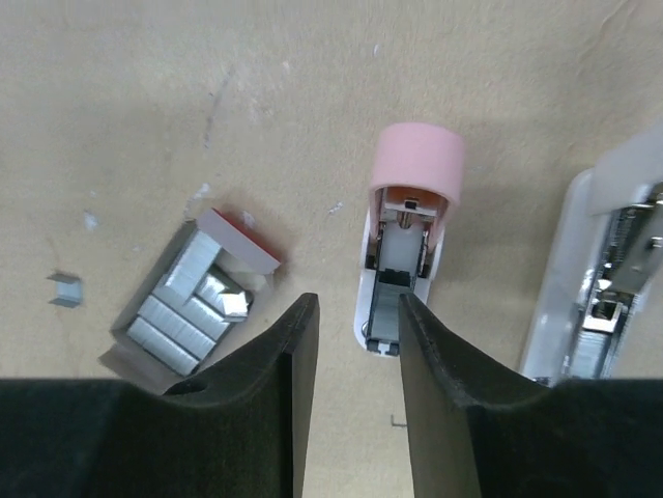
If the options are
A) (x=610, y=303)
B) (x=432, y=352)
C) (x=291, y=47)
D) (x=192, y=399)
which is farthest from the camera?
(x=291, y=47)

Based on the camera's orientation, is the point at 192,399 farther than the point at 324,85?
No

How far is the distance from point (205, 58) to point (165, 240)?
7.6 centimetres

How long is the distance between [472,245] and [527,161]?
3.7cm

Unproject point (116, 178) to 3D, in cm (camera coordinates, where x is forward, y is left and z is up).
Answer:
(19.2, 8.8, 2.9)

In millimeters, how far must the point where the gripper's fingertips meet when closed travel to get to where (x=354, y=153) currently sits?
58

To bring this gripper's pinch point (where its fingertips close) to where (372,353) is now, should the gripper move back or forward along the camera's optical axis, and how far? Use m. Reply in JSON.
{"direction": "forward", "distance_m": 0.046}

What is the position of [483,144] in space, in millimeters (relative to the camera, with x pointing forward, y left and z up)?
(160, -55, 38)

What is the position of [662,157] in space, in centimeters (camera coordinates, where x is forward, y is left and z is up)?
(10.0, -7.8, 2.2)

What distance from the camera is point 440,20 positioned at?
15.1 cm

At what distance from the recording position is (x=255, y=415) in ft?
0.205

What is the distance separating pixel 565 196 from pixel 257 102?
0.392 ft

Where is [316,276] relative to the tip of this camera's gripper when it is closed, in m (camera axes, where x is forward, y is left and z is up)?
(0.040, 0.015, 0.006)

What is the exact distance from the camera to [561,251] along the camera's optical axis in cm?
15.6

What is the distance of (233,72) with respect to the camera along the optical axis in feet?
0.555

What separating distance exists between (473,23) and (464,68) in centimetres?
1.4

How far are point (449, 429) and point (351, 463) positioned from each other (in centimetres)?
17.4

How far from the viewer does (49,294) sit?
0.217 meters

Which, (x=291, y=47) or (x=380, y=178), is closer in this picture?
(x=380, y=178)

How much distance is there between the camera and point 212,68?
170mm

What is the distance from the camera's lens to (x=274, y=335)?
105 millimetres

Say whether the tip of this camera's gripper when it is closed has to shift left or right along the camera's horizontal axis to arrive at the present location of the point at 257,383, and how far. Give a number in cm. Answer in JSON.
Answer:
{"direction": "left", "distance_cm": 2.1}

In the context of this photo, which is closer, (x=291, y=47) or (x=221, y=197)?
(x=291, y=47)

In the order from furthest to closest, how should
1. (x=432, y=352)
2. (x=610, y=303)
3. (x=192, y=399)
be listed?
(x=610, y=303), (x=432, y=352), (x=192, y=399)

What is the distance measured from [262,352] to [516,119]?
121 mm

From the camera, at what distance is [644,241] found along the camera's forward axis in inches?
4.74

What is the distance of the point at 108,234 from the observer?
0.658 ft
